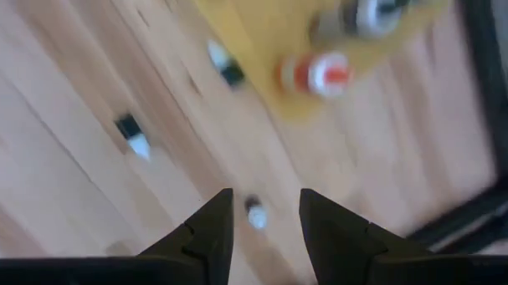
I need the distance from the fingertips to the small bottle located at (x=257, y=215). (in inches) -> 8.6in
